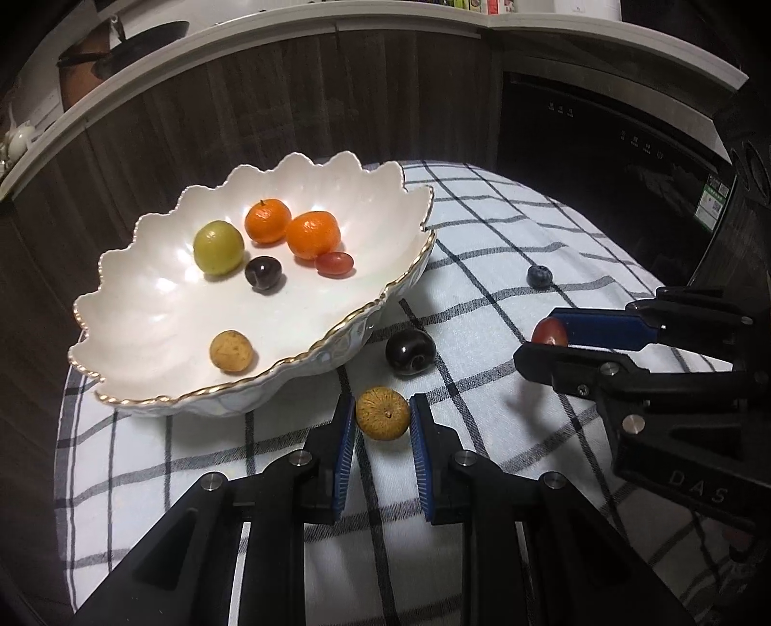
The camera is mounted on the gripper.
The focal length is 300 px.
**Question:** With the camera as the reference point, is the glossy white ceramic bowl at (153, 316) closer or farther than the cloth at (384, 566)?
**Answer:** Farther.

**Question:** The red fruit at (550, 331) is where the cloth at (384, 566) has to end up. Which way does it move, left or right?
**Answer:** Right.

**Question:** right or left: where does the glossy white ceramic bowl at (153, 316) have to go to get to the red fruit at (550, 331)?
**Answer:** Right.

